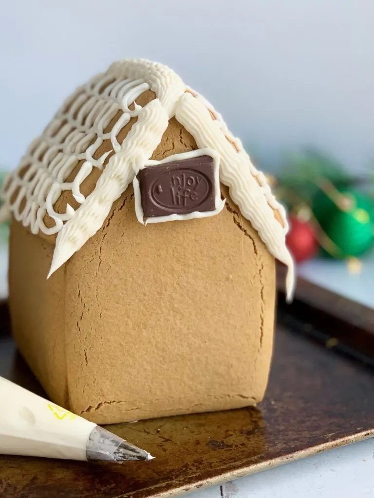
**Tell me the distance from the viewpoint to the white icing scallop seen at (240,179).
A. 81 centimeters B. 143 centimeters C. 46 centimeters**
C

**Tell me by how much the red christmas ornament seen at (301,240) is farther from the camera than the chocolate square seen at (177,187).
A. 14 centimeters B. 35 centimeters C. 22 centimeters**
B

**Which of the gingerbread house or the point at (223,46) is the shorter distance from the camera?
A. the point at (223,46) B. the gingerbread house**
B

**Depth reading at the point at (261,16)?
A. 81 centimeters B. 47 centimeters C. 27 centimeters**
A

